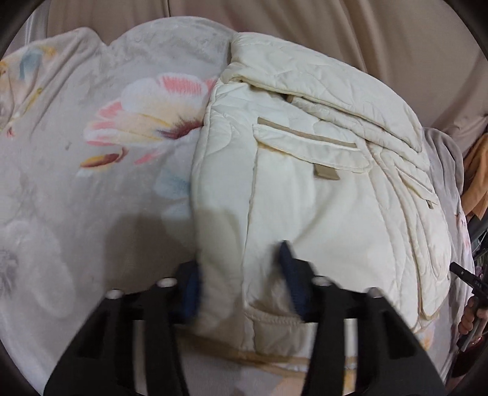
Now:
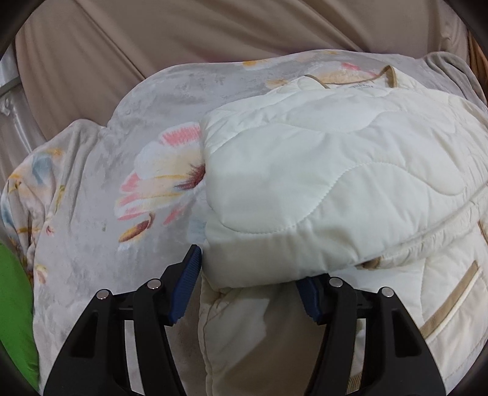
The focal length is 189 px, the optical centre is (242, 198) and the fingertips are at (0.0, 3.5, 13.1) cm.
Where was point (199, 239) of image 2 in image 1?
[169, 192]
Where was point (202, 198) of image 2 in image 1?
[182, 153]
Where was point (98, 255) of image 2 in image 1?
[53, 174]
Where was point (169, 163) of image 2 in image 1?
[158, 106]
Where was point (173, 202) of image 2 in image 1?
[150, 145]
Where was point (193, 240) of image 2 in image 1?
[162, 191]
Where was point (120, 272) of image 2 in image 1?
[73, 200]
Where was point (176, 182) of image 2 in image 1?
[160, 126]
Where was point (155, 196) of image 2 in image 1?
[133, 132]
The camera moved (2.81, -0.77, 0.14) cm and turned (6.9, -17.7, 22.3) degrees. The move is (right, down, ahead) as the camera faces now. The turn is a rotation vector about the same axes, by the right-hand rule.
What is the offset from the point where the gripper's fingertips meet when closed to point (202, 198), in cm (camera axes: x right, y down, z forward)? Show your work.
Same point in image 1: (182, 153)
Lens distortion: too large to triangulate
Depth ≈ 19.0 cm
Right of the camera = (x − centre x) × depth / focal length = (202 − 242) × 19.0 / 189 = -4.0 cm
Down from the camera = (y − centre y) × depth / focal length = (198 − 198) × 19.0 / 189 = 0.0 cm
Offset = (right, down, depth) − fingertips = (-4.0, 0.0, 19.0) − (0.0, 3.5, 13.1) = (-4.0, -3.5, 5.9) cm
Would the fingertips close on that exact spot? no
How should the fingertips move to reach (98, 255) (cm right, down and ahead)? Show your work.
Same point in image 1: (53, 174)
Lens distortion: too large to triangulate
Depth ≈ 17.7 cm
Right of the camera ≈ -18.0 cm
Down from the camera ≈ 7.1 cm
Offset = (right, down, depth) − fingertips = (-18.0, 7.1, 17.7) − (0.0, 3.5, 13.1) = (-18.0, 3.6, 4.6) cm
Would the fingertips close on that exact spot? no
